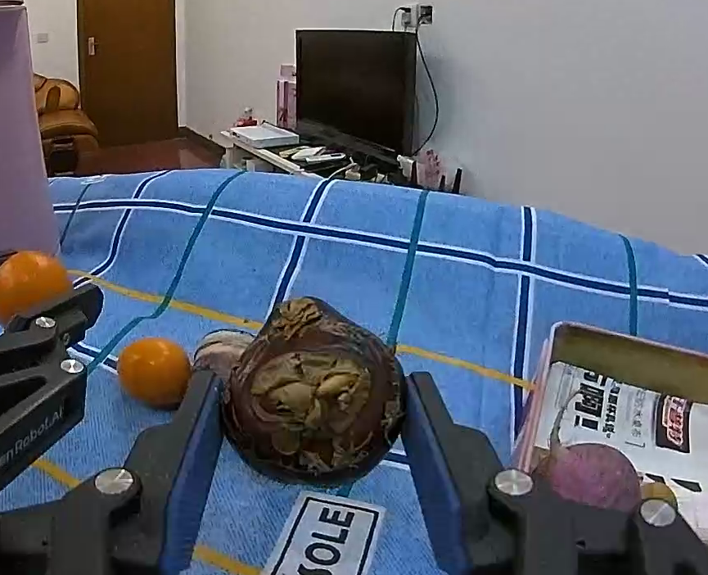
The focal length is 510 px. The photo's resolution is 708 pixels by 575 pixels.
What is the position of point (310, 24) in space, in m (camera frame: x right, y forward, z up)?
(-0.198, 2.260, 1.305)

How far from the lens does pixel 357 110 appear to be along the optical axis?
1885 millimetres

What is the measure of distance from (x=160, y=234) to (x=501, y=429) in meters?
0.28

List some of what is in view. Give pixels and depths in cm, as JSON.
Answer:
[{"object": "purple fruit", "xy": [594, 476], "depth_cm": 15.2}, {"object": "dark brown fruit", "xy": [313, 400], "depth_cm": 10.4}]

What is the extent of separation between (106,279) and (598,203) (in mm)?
1327

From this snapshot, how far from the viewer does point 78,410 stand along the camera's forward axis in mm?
124

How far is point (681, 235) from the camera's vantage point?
1.11 m

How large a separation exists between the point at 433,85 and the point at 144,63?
10.668 ft

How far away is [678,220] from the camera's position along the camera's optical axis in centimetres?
110.7

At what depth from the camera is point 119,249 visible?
1.225 ft

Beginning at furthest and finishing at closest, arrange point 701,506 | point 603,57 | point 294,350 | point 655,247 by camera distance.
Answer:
point 603,57 → point 655,247 → point 701,506 → point 294,350

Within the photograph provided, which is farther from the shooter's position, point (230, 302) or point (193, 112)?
point (193, 112)

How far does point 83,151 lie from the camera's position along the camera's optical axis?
289.8 cm

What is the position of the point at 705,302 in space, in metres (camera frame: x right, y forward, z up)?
(0.243, 0.285, -0.014)

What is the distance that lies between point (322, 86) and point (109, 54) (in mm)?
2726

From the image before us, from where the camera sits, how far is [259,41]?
8.918 feet

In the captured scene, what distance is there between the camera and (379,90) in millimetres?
1753

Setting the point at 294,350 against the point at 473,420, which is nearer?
the point at 294,350
